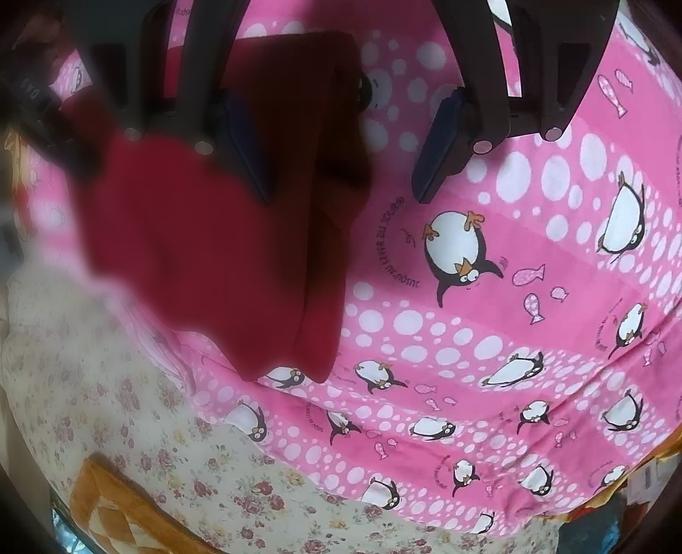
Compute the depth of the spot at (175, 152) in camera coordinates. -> 11.5 cm.
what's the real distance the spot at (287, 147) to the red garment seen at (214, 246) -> 7.7 cm.
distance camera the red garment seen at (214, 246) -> 14.0 cm.
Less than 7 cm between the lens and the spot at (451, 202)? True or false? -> False.
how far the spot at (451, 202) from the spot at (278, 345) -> 13.5 cm.
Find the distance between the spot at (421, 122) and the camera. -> 10.2 cm.
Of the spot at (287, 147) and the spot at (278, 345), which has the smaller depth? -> The spot at (287, 147).
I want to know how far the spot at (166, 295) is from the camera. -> 18.2 cm.
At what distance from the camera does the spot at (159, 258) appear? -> 16.3 cm.
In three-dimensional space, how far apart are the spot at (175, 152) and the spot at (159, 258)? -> 8.6 cm.
